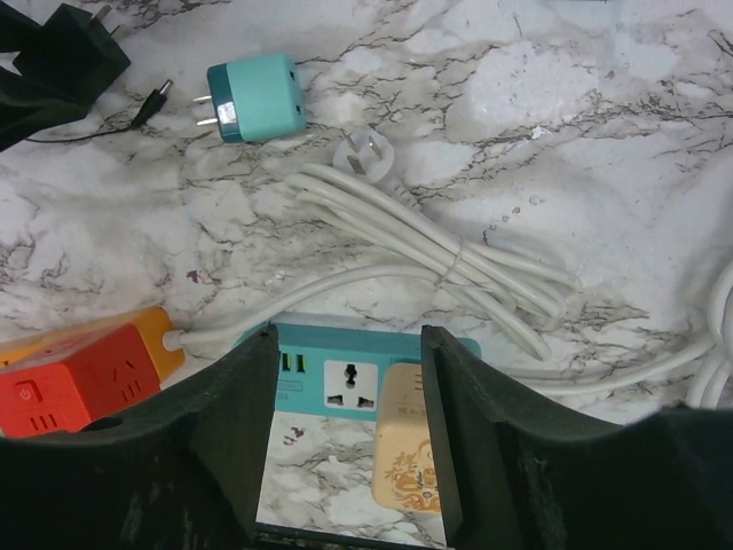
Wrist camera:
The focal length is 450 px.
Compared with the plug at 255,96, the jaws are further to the right in the image.
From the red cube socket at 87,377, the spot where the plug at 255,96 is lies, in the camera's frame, 9.3cm to the right, 15.2cm up and 0.3cm back.
